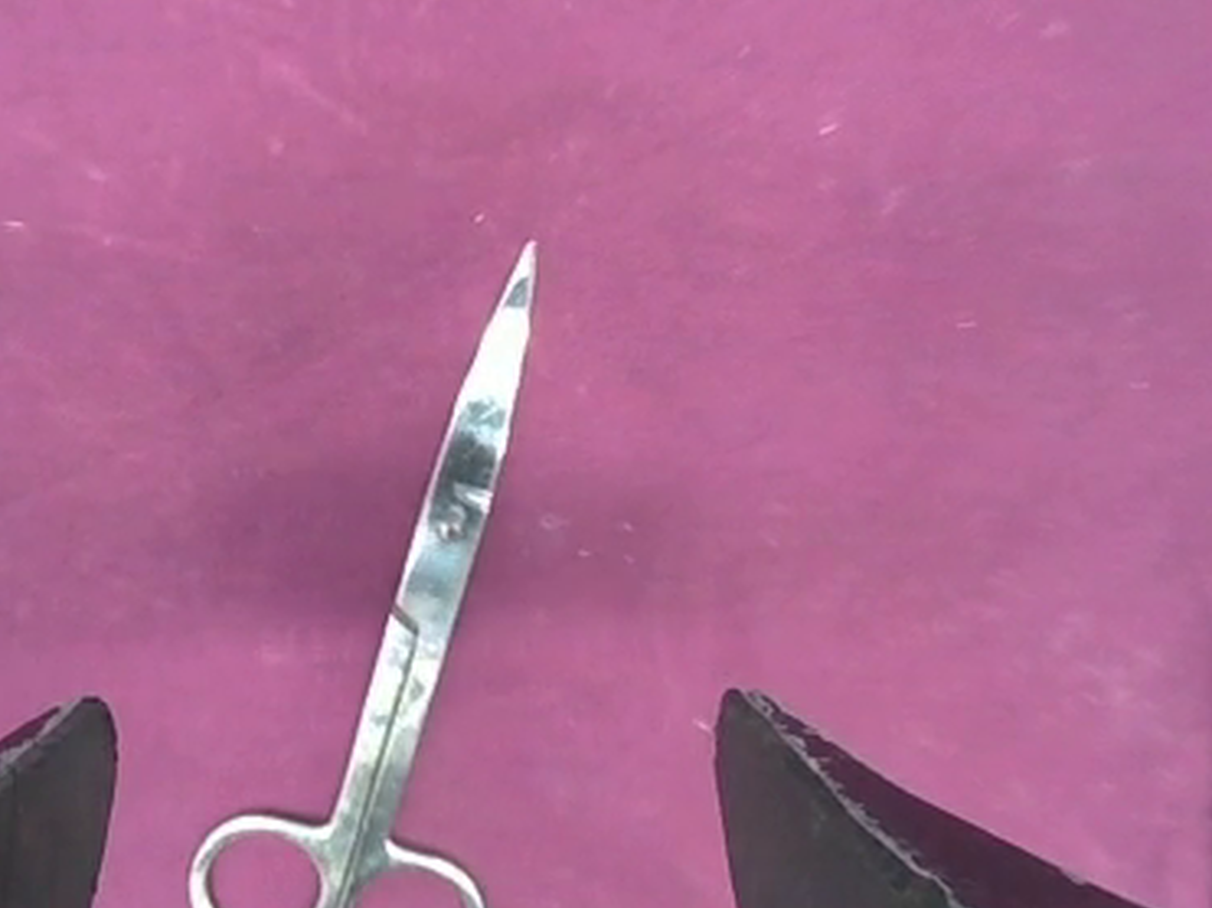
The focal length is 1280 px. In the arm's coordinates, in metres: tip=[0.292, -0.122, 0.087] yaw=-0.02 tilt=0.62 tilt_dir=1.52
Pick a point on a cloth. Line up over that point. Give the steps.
Cloth: pixel (14, 135)
Where the gripper would land: (426, 553)
Offset right in the image ~ -0.064 m
Offset up in the image ~ 0.068 m
Image right, in the arm's axes = (cos(yaw), sin(yaw)) = (cos(-0.02), sin(-0.02)) = (1.000, -0.020)
Image up, in the arm's axes = (-sin(yaw), cos(yaw)) = (0.020, 1.000)
Move = offset right * image right + offset up * image up = -0.064 * (1.000, -0.020) + 0.068 * (0.020, 1.000) = (-0.063, 0.069) m
Goal = tip + move = (0.292, -0.122) + (-0.063, 0.069) = (0.229, -0.053) m
Length of the move = sqrt((-0.063)**2 + 0.069**2) = 0.093 m
Lined up before moving (within 0.02 m)? 0.093 >= 0.02, so no
